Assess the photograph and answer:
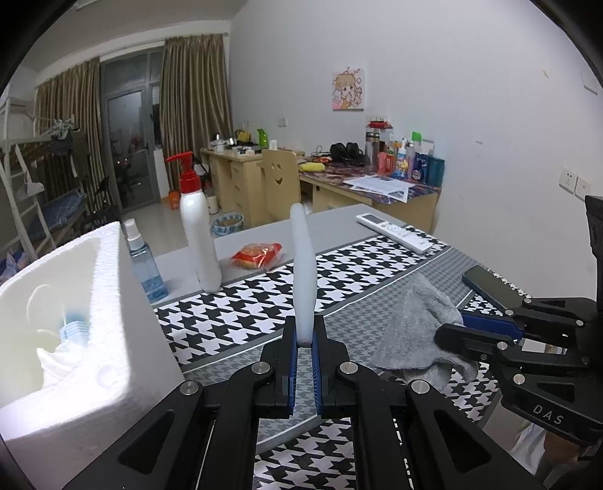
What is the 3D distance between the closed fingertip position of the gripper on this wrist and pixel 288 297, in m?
0.194

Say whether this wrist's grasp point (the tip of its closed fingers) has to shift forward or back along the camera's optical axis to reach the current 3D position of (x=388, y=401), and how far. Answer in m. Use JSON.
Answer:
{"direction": "back", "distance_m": 0.070}

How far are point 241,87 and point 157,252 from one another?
244.9 cm

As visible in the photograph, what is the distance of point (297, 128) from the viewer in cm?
181.7

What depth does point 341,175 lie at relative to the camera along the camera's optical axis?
99.4cm

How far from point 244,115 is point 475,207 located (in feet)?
9.688

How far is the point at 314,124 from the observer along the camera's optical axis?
63.64 inches

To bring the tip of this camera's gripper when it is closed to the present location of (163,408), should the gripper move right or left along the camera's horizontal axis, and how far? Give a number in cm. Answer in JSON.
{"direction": "left", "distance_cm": 4.4}

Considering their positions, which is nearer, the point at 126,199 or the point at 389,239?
the point at 389,239

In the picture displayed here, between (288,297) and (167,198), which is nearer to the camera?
(288,297)

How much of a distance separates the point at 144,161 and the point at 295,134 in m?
2.587

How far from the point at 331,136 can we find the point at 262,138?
1093 mm

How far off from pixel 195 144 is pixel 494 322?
3823mm

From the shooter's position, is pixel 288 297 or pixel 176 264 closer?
pixel 288 297

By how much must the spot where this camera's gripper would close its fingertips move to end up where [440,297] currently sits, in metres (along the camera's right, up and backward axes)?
(0.098, 0.010, -0.014)

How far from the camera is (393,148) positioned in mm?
1072

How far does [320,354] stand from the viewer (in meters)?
0.087

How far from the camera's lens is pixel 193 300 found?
30.9 cm

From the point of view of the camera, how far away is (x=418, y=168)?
1000mm

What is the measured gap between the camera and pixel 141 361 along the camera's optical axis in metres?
0.068

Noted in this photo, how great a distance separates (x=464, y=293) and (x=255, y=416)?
0.385 metres

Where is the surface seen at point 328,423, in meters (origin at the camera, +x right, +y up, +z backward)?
(0.023, -0.146, -0.174)

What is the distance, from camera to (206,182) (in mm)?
2709

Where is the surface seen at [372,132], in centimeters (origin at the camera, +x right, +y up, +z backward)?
(35.7, 67.9, -103.6)

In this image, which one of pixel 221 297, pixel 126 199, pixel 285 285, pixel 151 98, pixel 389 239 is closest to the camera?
pixel 221 297

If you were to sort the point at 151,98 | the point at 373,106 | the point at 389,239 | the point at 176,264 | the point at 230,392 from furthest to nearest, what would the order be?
the point at 151,98, the point at 373,106, the point at 389,239, the point at 176,264, the point at 230,392

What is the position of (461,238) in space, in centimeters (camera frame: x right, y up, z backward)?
(80.8, 12.6, -99.1)
